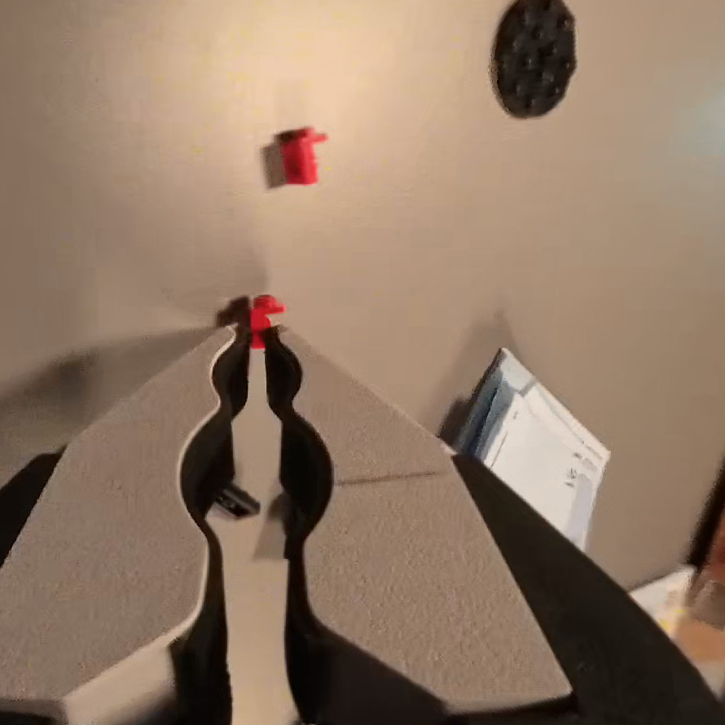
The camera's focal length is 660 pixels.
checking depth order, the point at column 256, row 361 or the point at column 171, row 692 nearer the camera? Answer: point at column 171, row 692
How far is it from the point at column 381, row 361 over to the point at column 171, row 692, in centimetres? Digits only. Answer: 13.2
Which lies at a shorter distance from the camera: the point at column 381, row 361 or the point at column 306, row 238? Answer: point at column 306, row 238
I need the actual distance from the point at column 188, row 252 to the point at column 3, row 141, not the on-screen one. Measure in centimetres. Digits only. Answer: 4.3
